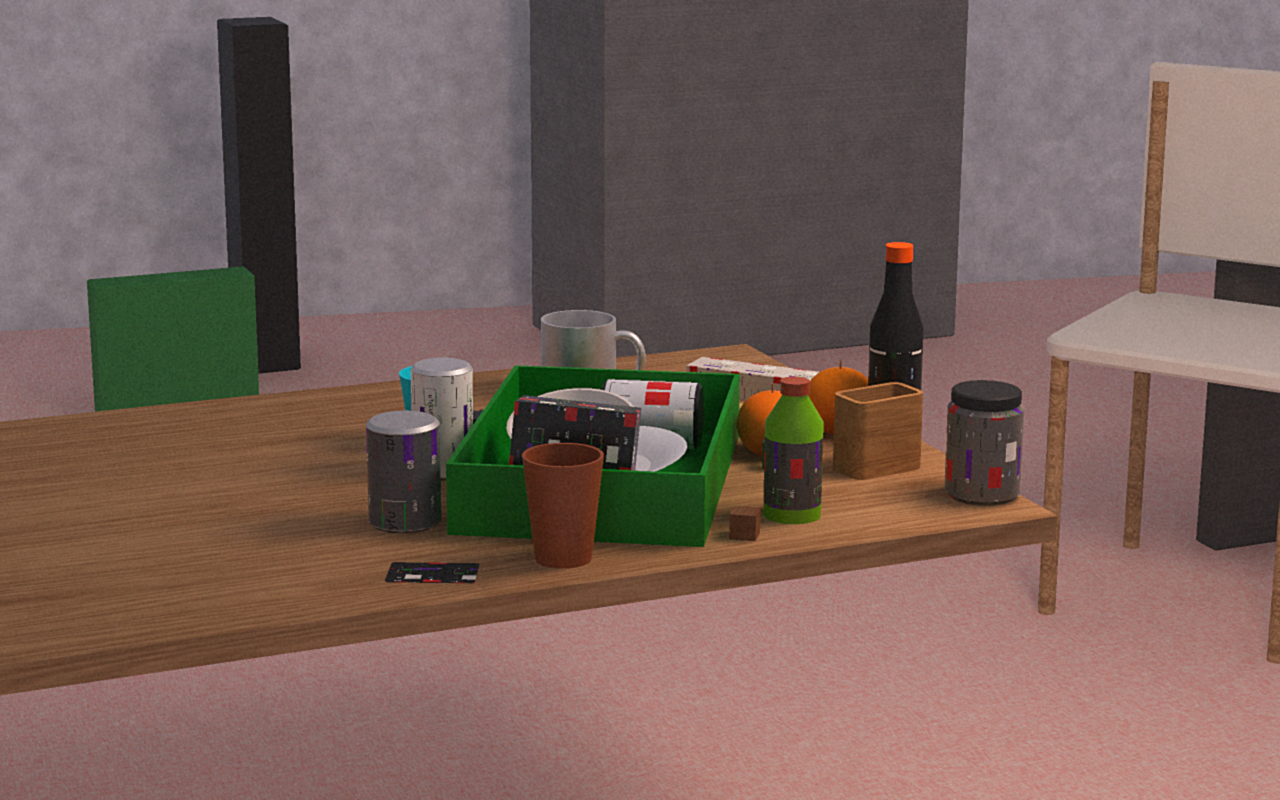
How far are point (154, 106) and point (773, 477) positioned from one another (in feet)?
11.32

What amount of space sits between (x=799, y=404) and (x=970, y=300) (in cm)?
360.1

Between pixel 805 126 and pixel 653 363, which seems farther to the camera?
pixel 805 126

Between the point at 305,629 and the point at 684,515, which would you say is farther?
the point at 684,515

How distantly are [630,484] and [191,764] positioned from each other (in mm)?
1196

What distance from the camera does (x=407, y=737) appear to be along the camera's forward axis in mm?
3365

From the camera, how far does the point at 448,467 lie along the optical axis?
2.36 m

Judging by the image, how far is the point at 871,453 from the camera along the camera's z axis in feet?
8.38

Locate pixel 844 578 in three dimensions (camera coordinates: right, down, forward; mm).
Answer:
(346, 302, 3997)

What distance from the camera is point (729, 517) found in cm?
236.3

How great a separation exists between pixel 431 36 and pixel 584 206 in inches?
26.87

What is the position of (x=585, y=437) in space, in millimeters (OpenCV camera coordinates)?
(-55, 38, 2381)

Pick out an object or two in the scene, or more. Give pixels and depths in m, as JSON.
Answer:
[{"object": "box", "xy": [576, 428], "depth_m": 2.381}, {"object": "cup", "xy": [563, 501], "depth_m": 2.259}]

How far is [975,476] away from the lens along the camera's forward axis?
2.46 m

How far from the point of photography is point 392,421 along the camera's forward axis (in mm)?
2377

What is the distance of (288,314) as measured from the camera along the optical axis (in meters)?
5.22

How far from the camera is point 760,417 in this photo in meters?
2.60

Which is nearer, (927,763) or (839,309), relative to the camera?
(927,763)
